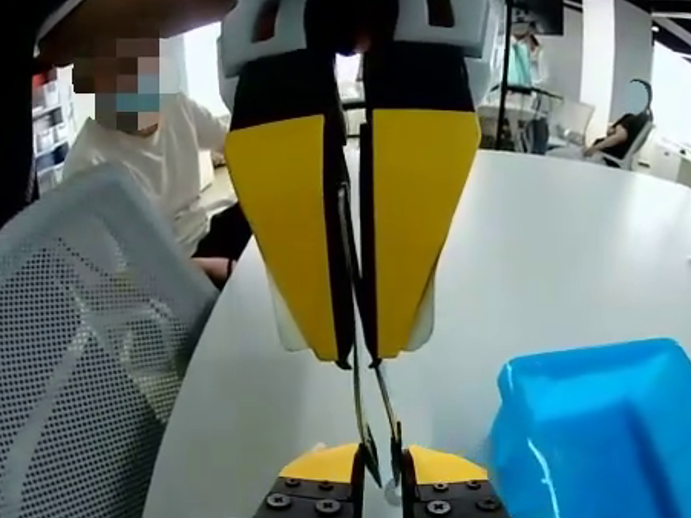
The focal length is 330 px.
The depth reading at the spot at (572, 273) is twenty-five centimetres.
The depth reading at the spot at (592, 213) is thirty-seven centimetres.
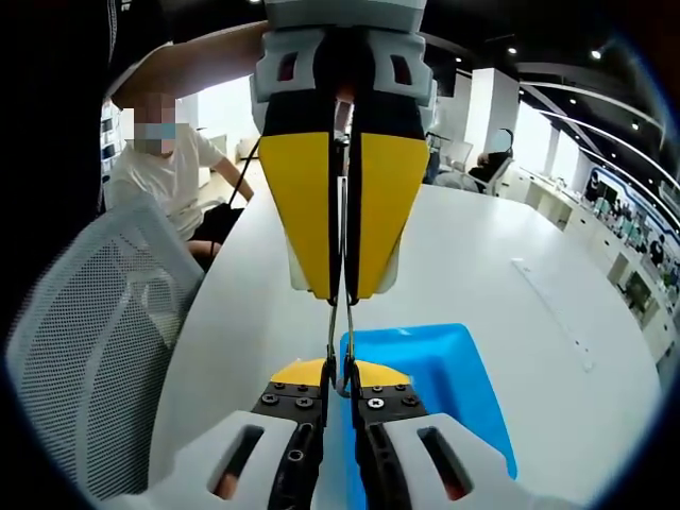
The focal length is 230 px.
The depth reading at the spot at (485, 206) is sixty-five centimetres.
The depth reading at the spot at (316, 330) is twenty-four centimetres.
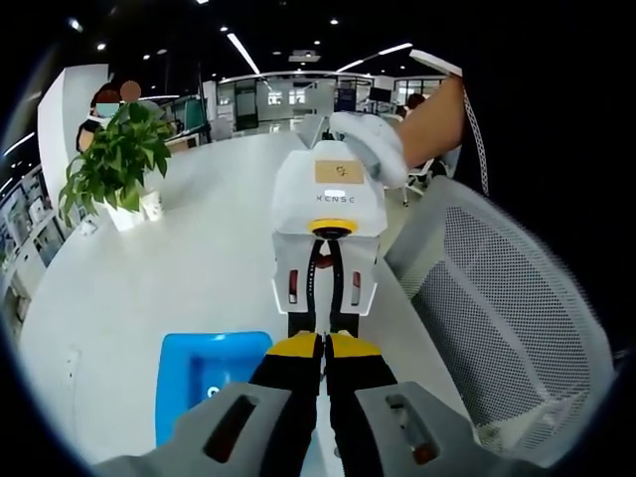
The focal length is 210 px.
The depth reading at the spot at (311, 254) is seventeen centimetres.
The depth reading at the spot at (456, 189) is twenty-four centimetres.
